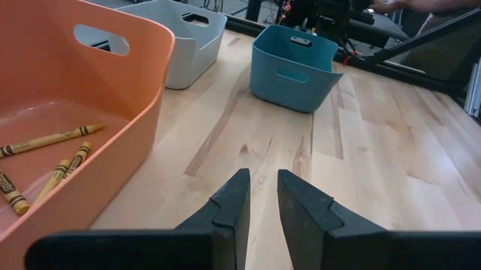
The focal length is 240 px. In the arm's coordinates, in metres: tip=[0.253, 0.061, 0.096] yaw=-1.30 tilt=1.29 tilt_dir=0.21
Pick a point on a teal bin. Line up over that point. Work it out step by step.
Teal bin: pixel (294, 79)
Going straight down, the gripper lands: below the picture
Gap right in the picture ≈ 0.079 m
Gap up in the picture ≈ 0.263 m
Picture right, in the arm's axes = (cos(yaw), sin(yaw)) = (cos(-1.30), sin(-1.30)) = (0.267, -0.964)
Picture up, in the arm's axes = (-sin(yaw), cos(yaw)) = (0.964, 0.267)
Move = gap right × picture right + gap up × picture up = 0.079 × (0.267, -0.964) + 0.263 × (0.964, 0.267) = (0.275, -0.006) m
Goal = tip + move = (0.253, 0.061) + (0.275, -0.006) = (0.528, 0.055) m
Length of the move = √(0.275² + (-0.006)²) = 0.275 m
Already lined up (within 0.02 m)? 0.275 ≥ 0.02, so no
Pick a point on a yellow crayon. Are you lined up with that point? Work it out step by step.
Yellow crayon: pixel (12, 149)
Going straight down, the gripper lands: below the picture
Gap right in the picture ≈ -0.200 m
Gap up in the picture ≈ 0.090 m
Picture right, in the arm's axes = (cos(yaw), sin(yaw)) = (cos(-1.30), sin(-1.30)) = (0.267, -0.964)
Picture up, in the arm's axes = (-sin(yaw), cos(yaw)) = (0.964, 0.267)
Move = gap right × picture right + gap up × picture up = -0.200 × (0.267, -0.964) + 0.090 × (0.964, 0.267) = (0.033, 0.217) m
Goal = tip + move = (0.253, 0.061) + (0.033, 0.217) = (0.286, 0.278) m
Length of the move = √(0.033² + 0.217²) = 0.219 m
Lined up (within 0.02 m)? 0.219 ≥ 0.02, so no
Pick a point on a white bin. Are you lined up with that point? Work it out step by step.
White bin: pixel (196, 63)
Going straight down, the gripper lands: below the picture
Gap right in the picture ≈ -0.069 m
Gap up in the picture ≈ 0.294 m
Picture right, in the arm's axes = (cos(yaw), sin(yaw)) = (cos(-1.30), sin(-1.30)) = (0.267, -0.964)
Picture up, in the arm's axes = (-sin(yaw), cos(yaw)) = (0.964, 0.267)
Move = gap right × picture right + gap up × picture up = -0.069 × (0.267, -0.964) + 0.294 × (0.964, 0.267) = (0.265, 0.145) m
Goal = tip + move = (0.253, 0.061) + (0.265, 0.145) = (0.518, 0.206) m
Length of the move = √(0.265² + 0.145²) = 0.302 m
Lined up (within 0.02 m)? 0.302 ≥ 0.02, so no
